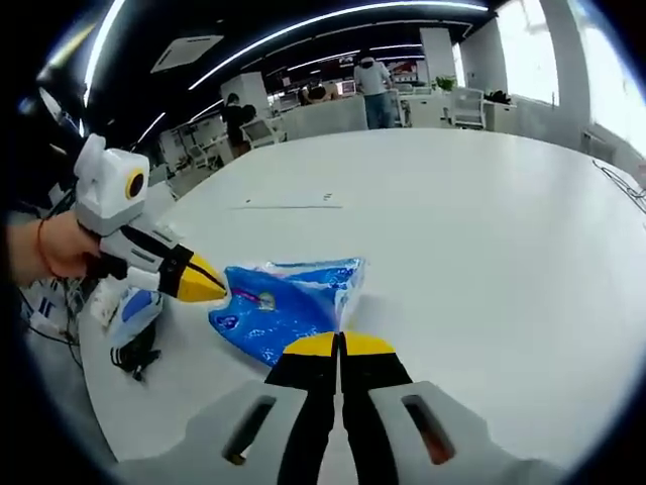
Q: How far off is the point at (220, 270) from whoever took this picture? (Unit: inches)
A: 11.1 in.
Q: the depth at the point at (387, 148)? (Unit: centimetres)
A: 55.4 cm.
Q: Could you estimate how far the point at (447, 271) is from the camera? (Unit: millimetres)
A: 200 mm.
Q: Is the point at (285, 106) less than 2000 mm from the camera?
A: No.
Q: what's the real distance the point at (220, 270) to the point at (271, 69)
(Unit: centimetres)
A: 599.4 cm.
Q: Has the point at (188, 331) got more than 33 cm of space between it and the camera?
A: No.
